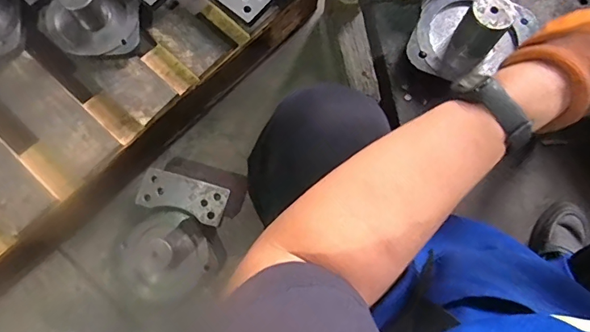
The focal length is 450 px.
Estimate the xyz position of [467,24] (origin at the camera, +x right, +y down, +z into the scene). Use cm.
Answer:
(19.8, -16.2, 48.7)

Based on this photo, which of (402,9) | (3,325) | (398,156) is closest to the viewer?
(398,156)

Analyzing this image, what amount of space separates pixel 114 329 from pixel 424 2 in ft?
2.29

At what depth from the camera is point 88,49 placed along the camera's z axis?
711 millimetres

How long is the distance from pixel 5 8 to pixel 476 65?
73.3 cm

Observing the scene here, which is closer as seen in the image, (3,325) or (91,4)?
(91,4)

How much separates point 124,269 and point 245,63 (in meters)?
0.40

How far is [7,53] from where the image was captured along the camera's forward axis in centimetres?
70.3

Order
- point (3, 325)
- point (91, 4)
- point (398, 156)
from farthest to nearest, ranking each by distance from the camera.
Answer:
point (3, 325) → point (91, 4) → point (398, 156)

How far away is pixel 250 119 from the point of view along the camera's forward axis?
0.84 meters

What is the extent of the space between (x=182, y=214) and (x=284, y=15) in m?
0.39

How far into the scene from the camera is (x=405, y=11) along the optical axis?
0.55 metres

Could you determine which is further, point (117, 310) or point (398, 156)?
point (117, 310)

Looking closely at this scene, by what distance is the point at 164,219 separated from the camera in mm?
781

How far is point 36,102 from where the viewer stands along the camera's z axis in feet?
2.32

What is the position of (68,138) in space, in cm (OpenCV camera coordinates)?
(-33.9, -4.6, 69.7)

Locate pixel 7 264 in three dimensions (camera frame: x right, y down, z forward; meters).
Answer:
(-0.463, 0.152, 0.780)

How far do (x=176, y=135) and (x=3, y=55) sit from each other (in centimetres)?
28.6

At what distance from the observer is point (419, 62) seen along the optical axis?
51.5cm

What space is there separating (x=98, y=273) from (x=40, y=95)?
30.7 cm

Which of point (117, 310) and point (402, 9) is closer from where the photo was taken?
point (402, 9)

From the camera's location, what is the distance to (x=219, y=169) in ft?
2.70

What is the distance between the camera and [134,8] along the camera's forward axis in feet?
2.34
